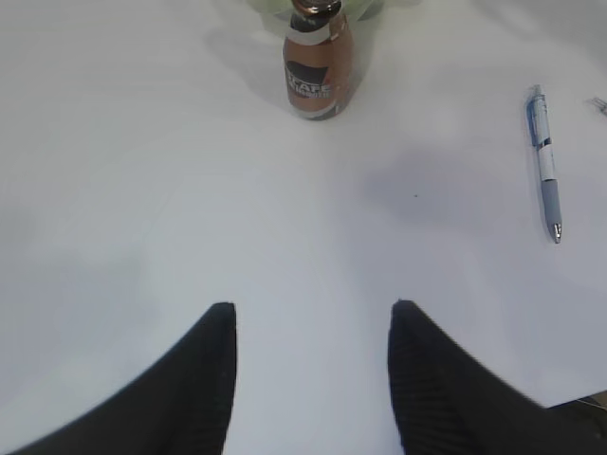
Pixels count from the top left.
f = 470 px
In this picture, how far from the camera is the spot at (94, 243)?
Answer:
The depth is 41.5 centimetres.
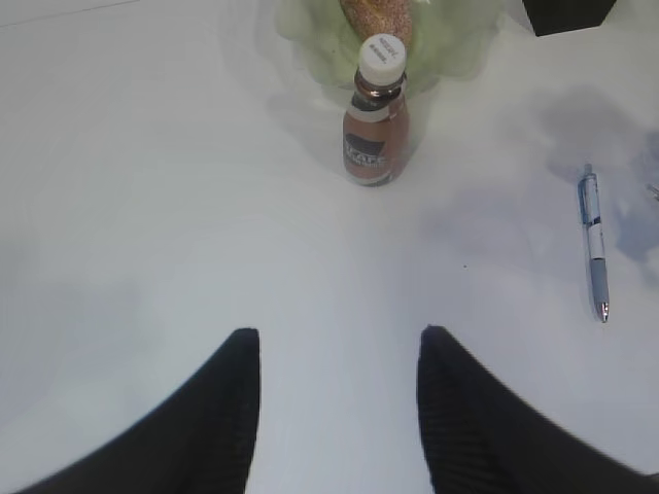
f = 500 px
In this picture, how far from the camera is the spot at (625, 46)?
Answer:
The depth is 53.4 centimetres.
